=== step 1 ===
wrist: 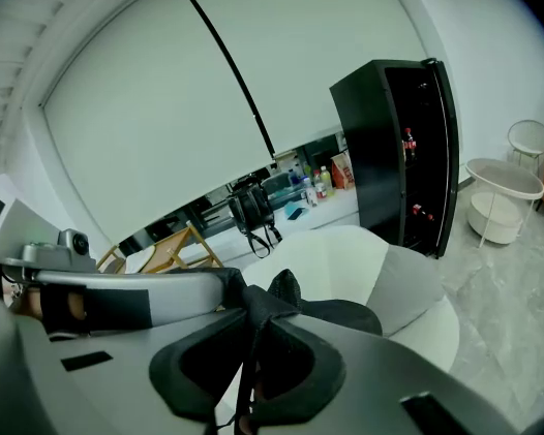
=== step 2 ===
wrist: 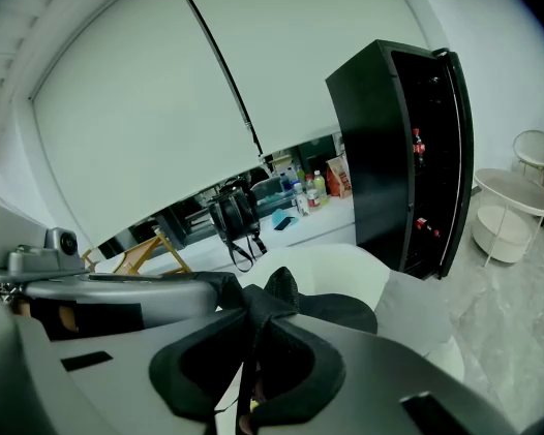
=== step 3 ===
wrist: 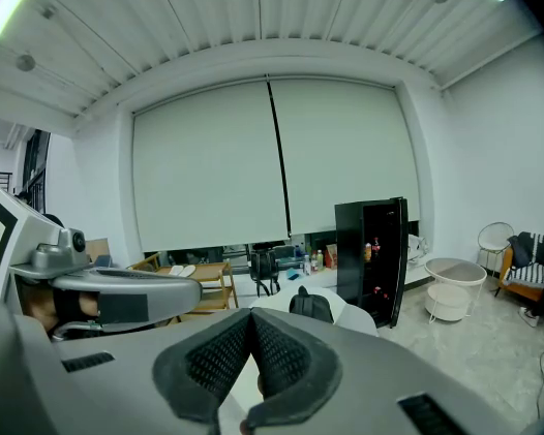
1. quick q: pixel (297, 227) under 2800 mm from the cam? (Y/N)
Y
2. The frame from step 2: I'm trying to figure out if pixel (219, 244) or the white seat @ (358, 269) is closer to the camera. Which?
the white seat @ (358, 269)
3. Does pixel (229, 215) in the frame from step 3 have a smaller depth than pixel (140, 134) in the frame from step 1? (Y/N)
N
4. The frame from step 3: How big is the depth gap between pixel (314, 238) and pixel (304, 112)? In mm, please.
390 mm
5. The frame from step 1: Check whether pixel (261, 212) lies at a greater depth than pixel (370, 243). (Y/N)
Y
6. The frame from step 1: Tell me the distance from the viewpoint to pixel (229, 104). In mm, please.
828 mm
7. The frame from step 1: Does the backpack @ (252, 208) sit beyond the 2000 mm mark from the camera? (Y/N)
N
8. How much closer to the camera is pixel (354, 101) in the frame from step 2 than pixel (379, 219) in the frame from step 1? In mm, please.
294 mm
